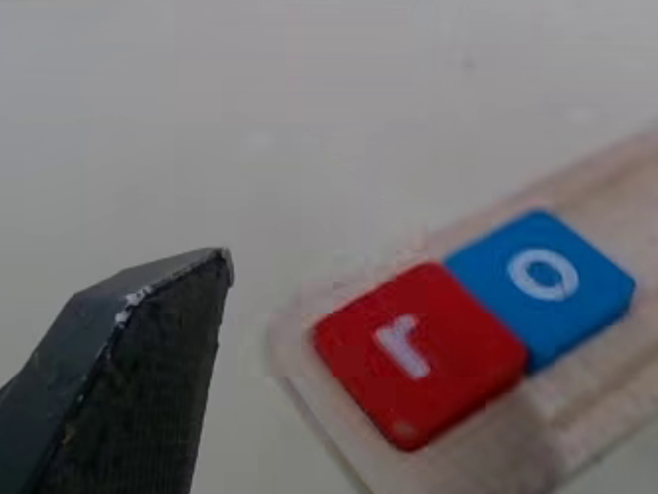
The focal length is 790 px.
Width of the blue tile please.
30mm.
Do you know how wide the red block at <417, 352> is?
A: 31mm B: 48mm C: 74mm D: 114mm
A: 31mm
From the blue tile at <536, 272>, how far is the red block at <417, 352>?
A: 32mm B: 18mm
A: 32mm
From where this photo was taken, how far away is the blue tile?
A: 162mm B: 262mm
A: 162mm
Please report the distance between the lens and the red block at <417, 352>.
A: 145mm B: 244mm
A: 145mm
